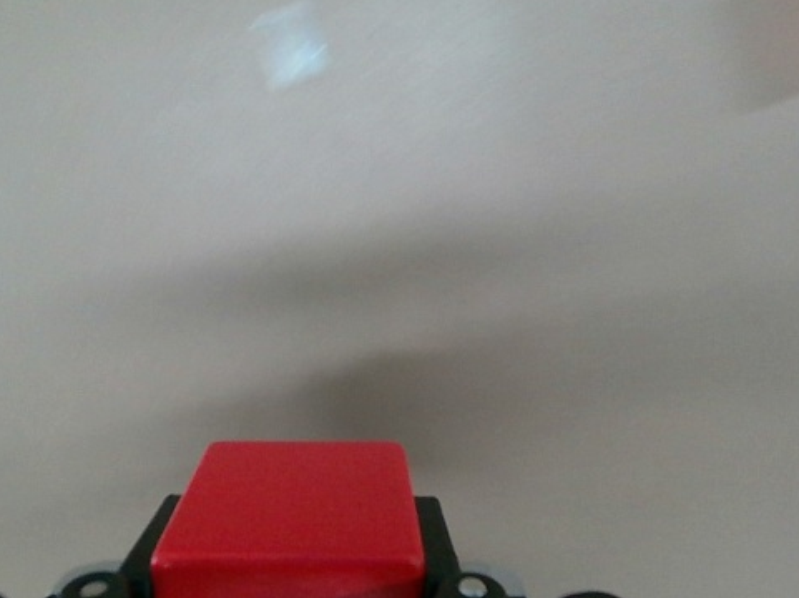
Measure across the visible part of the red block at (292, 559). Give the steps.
Real span ≈ 4.8 cm
Endpoints: (153, 559), (422, 559)
Apparent span = 422 - 153 = 269 px
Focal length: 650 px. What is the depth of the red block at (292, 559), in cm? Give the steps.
Depth = focal length · real span / apparent span = 650 · 4.8 / 269 = 11.6 cm
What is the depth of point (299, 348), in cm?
29.7
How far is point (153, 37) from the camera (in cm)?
27.3
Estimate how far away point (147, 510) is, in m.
0.314
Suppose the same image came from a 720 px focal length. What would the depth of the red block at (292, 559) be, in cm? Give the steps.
Depth = focal length · real span / apparent span = 720 · 4.8 / 269 = 12.8 cm
